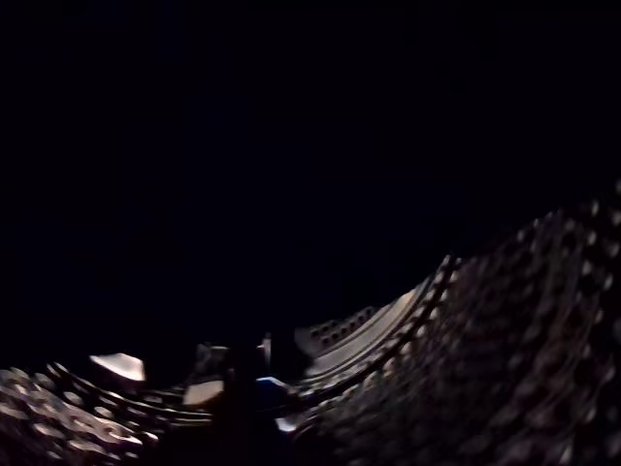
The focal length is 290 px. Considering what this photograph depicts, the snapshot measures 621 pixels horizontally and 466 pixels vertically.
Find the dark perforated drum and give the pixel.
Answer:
[505,319]

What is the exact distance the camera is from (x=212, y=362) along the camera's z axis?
0.16 metres

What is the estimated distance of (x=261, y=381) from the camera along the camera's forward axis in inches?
6.73

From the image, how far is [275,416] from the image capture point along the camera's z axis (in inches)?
6.50

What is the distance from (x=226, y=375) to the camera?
151 millimetres

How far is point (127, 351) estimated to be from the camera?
10.5 centimetres

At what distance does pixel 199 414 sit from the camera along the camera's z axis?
0.536 ft

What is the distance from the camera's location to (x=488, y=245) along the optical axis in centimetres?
17.6
